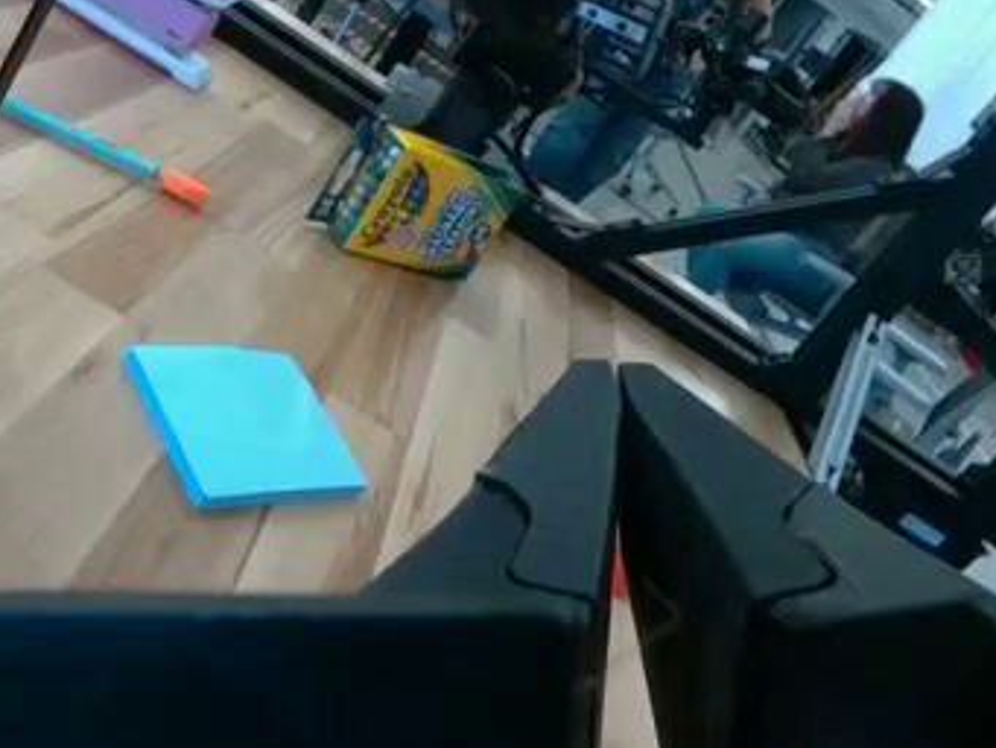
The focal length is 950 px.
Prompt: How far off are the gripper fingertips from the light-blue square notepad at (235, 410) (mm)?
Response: 293mm

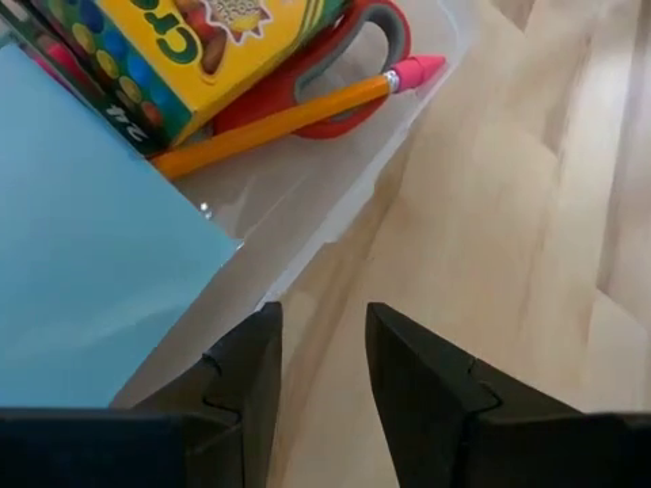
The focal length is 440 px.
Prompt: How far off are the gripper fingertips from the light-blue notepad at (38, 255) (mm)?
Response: 73mm

